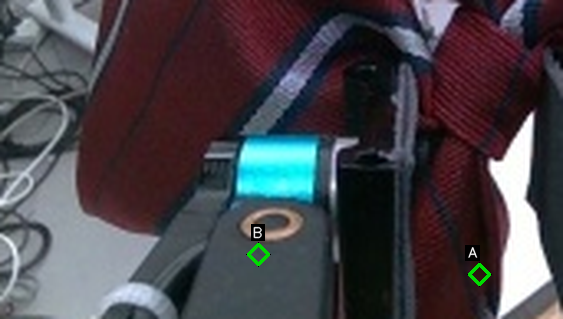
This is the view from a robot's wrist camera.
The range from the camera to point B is 6.4 centimeters.
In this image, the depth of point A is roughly 10.0 centimeters.
